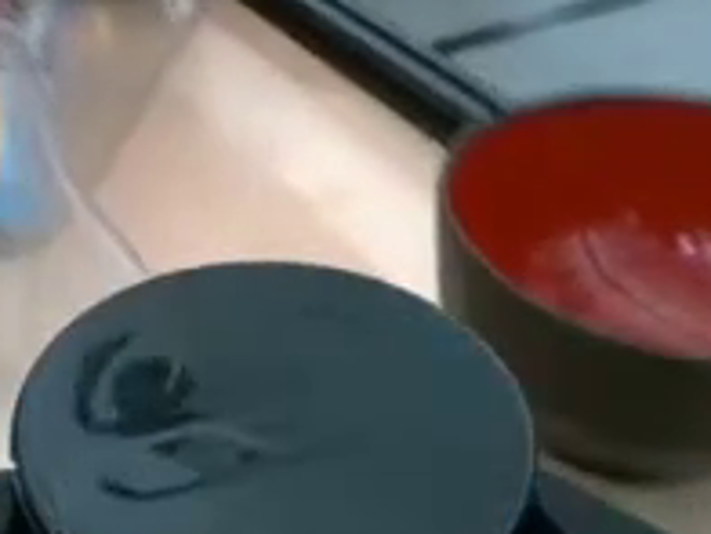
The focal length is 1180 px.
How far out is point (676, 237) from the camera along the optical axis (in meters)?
0.341

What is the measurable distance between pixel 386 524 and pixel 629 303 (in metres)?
0.243

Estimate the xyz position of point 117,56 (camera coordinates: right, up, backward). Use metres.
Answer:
(-0.091, 0.080, -0.441)

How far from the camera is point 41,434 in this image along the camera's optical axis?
0.096 meters

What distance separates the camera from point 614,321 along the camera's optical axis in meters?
0.318

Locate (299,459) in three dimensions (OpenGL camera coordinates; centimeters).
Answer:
(-0.5, -1.6, -9.6)

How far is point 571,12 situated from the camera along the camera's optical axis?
2.496 metres

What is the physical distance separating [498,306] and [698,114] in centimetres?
10.1

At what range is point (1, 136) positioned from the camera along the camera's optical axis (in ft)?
1.199

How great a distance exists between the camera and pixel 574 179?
345mm

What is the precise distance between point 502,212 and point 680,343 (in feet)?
0.189

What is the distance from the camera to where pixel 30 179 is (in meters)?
0.381

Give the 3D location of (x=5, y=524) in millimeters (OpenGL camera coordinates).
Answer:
(-27, -20, -88)

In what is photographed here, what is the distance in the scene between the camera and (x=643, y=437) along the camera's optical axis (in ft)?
0.904

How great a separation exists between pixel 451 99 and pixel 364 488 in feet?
1.203

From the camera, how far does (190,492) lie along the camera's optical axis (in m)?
0.092
